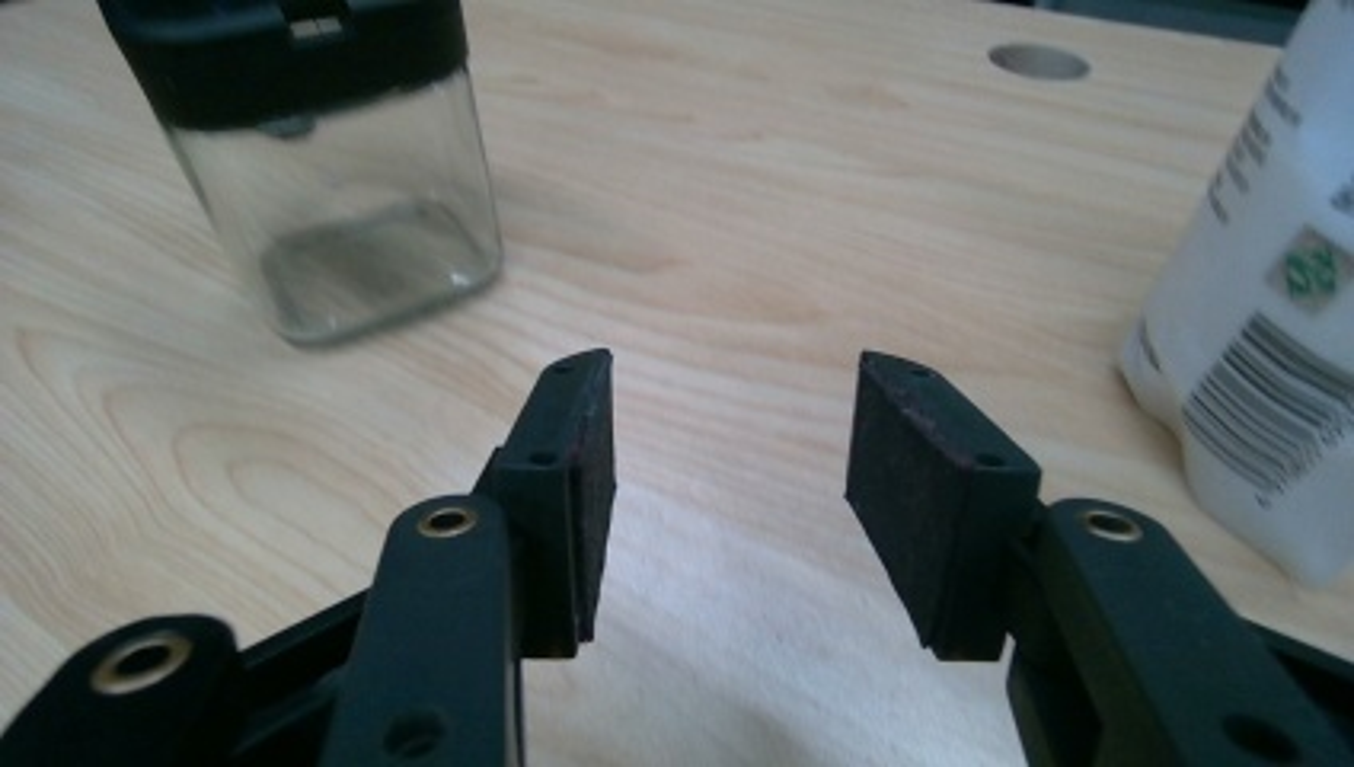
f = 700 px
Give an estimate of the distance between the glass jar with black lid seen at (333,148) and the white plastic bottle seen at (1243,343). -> Roughly 20.8 cm
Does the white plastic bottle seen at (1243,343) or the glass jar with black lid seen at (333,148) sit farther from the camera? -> The glass jar with black lid
